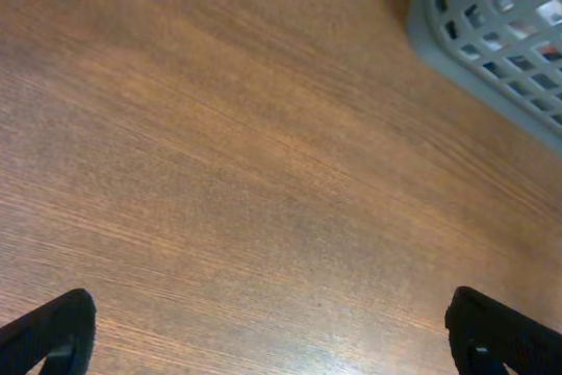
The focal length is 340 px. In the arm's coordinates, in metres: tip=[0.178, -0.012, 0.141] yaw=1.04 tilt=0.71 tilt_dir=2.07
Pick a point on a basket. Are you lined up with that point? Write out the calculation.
Basket: pixel (525, 52)
Going straight down, the gripper lands at: (191, 263)
Gap right in the image ≈ 0.258 m
Gap up in the image ≈ 0.176 m
Image right, in the arm's axes = (cos(yaw), sin(yaw)) = (cos(1.04), sin(1.04)) = (0.506, 0.862)
Image up, in the arm's axes = (-sin(yaw), cos(yaw)) = (-0.862, 0.506)
Move = gap right × image right + gap up × image up = 0.258 × (0.506, 0.862) + 0.176 × (-0.862, 0.506) = (-0.021, 0.311) m
New position = tip + move = (0.178, -0.012) + (-0.021, 0.311) = (0.157, 0.299) m
Length of the move = √((-0.021)² + 0.311²) = 0.312 m
Lined up (within 0.02 m)? 0.312 ≥ 0.02, so no
